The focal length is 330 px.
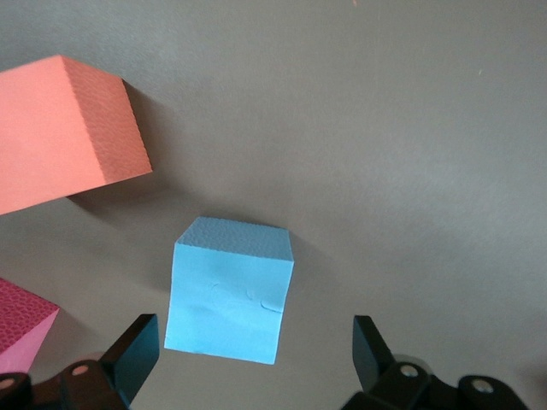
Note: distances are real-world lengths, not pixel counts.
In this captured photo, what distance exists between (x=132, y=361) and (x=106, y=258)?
12.1 centimetres

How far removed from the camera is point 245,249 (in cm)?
17.3

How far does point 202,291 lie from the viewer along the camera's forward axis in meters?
0.170

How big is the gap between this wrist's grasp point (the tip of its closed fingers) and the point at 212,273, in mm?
37

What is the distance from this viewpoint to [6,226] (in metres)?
0.220

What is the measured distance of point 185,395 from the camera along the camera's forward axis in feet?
0.816

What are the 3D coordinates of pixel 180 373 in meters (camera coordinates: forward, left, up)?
(0.245, 0.071, -0.123)

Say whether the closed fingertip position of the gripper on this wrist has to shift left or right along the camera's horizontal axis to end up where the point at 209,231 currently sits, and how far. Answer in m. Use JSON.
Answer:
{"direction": "left", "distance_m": 0.028}

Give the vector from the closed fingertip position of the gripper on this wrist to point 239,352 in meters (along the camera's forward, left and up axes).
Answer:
(0.014, 0.009, -0.015)

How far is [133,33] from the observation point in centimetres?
19.7

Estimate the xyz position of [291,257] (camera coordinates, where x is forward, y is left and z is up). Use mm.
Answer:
(173, -8, -25)

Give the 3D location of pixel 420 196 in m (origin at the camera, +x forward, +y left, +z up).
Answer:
(0.219, -0.096, 0.008)

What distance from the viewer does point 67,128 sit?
0.151m

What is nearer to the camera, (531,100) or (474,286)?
(531,100)

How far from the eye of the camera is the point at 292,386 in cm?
24.8

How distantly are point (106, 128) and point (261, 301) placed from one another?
0.394ft

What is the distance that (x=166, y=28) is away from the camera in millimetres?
196

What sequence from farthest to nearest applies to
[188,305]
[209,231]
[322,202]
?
1. [322,202]
2. [209,231]
3. [188,305]

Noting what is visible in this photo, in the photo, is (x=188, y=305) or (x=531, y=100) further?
(x=531, y=100)

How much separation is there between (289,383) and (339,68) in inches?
8.80

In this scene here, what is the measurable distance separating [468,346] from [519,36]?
0.692ft

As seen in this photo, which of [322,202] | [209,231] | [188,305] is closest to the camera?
[188,305]

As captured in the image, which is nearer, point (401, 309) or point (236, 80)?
point (236, 80)

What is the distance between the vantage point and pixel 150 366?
0.143 metres

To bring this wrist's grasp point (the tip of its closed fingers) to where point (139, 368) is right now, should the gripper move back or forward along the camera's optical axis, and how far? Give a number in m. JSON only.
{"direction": "back", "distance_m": 0.033}

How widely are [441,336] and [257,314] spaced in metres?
0.152

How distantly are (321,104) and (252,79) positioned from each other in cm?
4.5
